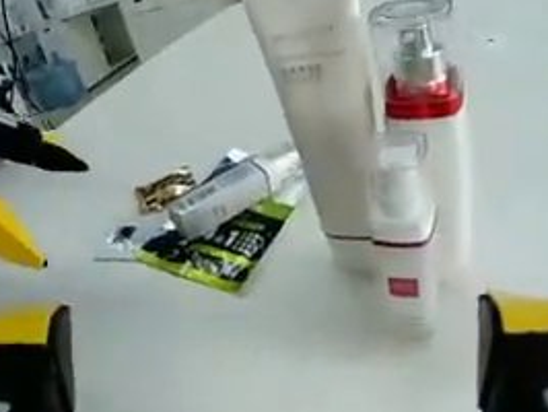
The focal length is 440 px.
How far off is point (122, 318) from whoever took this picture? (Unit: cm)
30.4

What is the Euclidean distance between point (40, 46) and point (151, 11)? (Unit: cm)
136.2

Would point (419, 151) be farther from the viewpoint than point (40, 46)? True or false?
False

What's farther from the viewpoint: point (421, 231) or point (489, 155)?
point (489, 155)

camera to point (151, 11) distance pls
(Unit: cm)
268.9

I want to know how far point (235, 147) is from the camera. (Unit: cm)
46.7

